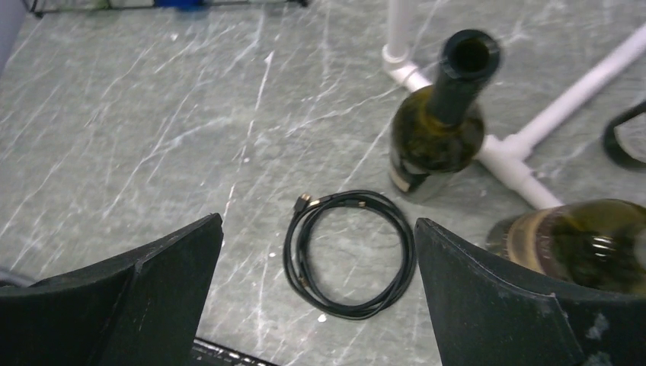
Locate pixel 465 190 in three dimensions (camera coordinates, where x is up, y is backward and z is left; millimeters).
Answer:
(-11, -428, -178)

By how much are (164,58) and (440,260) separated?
58.0cm

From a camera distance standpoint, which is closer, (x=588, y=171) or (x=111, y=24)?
(x=588, y=171)

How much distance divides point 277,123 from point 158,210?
223mm

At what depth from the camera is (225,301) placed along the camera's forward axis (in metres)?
0.45

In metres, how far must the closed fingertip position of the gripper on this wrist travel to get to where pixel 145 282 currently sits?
0.07

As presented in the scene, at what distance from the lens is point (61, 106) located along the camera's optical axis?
0.56 m

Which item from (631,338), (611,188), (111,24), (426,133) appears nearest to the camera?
(631,338)

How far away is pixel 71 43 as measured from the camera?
0.58m

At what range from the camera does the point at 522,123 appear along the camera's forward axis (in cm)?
43.2

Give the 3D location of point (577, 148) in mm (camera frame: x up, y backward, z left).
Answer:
(42, -416, -315)

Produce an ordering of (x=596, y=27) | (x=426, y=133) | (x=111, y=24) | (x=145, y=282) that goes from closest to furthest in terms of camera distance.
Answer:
1. (x=145, y=282)
2. (x=426, y=133)
3. (x=596, y=27)
4. (x=111, y=24)

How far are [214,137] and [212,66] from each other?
0.392ft

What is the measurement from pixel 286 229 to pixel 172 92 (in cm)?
29.2

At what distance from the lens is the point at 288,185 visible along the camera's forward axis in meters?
0.47

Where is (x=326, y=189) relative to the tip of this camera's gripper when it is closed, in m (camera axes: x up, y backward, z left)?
(0.008, -0.309, -0.002)

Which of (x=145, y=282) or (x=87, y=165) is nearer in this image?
(x=145, y=282)

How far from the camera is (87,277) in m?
0.08

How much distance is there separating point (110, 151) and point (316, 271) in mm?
386

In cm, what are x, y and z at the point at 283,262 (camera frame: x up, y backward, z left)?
(-10.9, -44.4, 6.2)

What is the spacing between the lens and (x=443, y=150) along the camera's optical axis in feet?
0.80

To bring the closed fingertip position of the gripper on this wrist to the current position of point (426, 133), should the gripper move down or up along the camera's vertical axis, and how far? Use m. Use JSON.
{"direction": "up", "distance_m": 0.053}

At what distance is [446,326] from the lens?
10.7 centimetres

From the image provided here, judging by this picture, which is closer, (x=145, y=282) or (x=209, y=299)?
(x=145, y=282)

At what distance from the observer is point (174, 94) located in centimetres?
52.7

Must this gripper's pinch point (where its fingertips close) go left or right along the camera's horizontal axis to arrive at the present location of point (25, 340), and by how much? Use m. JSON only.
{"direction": "left", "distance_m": 0.046}

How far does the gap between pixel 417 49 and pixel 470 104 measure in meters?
0.32
